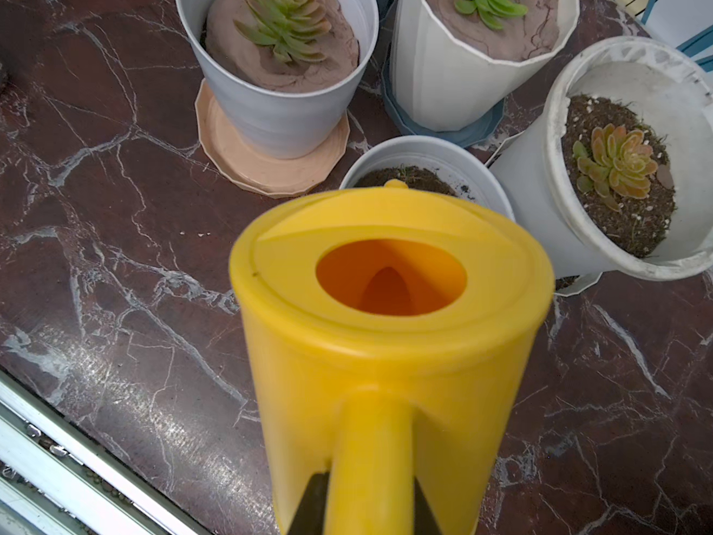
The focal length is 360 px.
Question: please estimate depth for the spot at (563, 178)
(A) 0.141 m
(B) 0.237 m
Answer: B

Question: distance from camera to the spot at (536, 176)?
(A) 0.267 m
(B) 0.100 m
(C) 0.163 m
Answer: A

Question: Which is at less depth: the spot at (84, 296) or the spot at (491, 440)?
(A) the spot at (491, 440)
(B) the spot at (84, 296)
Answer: A

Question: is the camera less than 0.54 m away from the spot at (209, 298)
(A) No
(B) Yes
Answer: B

